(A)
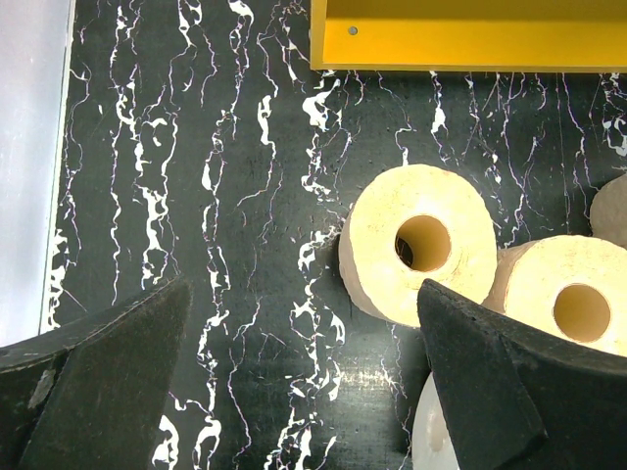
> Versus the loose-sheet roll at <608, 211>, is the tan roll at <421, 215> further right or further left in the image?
Left.
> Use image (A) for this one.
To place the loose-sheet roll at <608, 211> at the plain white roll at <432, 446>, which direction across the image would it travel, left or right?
Left.
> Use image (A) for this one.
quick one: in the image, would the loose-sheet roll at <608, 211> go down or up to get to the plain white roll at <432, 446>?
Down.
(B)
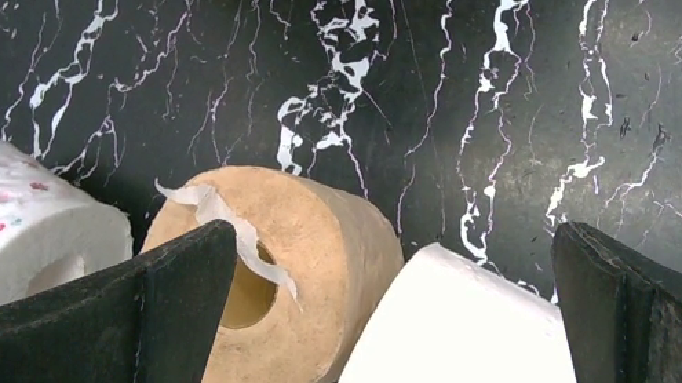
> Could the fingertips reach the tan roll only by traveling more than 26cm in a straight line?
No.
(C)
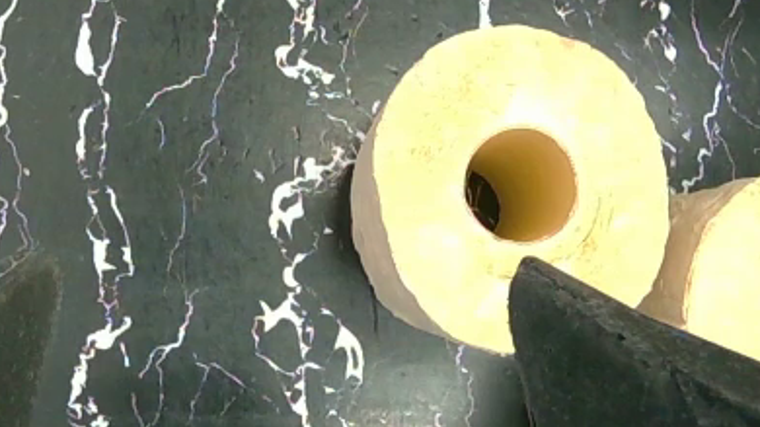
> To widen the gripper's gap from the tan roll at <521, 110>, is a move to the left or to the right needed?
Left.
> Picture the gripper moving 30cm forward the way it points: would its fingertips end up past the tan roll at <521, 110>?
Yes.
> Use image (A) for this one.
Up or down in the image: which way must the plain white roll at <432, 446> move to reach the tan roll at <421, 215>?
Up.
